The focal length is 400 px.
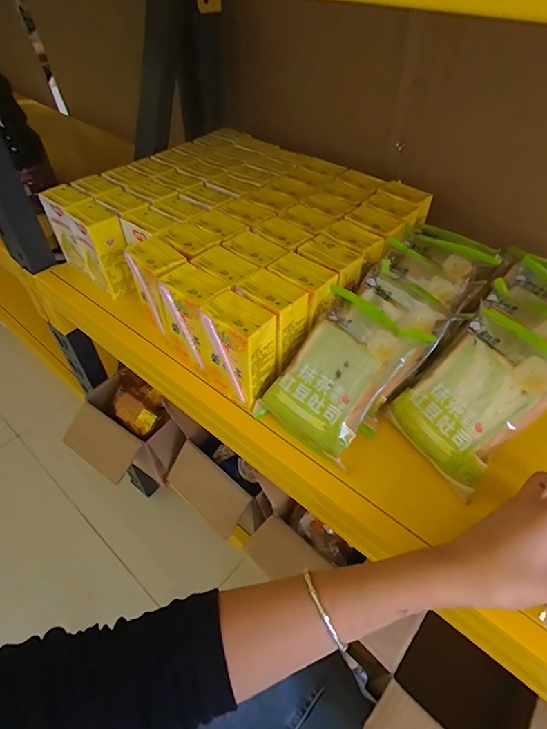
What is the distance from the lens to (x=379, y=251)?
17.71 inches

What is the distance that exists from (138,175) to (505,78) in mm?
490

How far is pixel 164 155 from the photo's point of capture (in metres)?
0.60

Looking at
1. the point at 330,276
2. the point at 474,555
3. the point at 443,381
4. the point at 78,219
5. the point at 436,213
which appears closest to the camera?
the point at 474,555

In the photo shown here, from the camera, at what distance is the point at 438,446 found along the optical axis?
1.167 ft

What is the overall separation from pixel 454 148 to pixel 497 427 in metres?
0.44

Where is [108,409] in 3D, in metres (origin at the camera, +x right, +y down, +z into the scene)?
(-0.287, 0.079, 0.690)

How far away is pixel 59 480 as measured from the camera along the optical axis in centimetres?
122.3

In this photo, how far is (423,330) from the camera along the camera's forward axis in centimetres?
37.6

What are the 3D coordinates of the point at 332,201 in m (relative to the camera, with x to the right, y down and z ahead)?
(0.077, -0.213, 0.518)

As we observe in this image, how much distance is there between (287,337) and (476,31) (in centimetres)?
43.9

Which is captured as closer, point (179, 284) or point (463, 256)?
point (179, 284)

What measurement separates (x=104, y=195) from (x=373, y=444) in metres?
0.45

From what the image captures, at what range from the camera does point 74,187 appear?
51.3 centimetres

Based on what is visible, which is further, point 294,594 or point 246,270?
point 246,270

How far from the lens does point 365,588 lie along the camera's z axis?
27.8 cm

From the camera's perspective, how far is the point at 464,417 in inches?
13.67

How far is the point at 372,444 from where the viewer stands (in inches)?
15.45

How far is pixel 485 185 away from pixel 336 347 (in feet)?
1.31

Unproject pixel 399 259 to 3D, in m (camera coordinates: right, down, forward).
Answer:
(0.145, -0.122, 0.459)

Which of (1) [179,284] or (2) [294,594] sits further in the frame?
(1) [179,284]

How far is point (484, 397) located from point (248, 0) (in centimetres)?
66.6

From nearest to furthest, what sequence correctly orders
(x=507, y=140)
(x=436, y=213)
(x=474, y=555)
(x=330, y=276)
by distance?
(x=474, y=555) < (x=330, y=276) < (x=507, y=140) < (x=436, y=213)
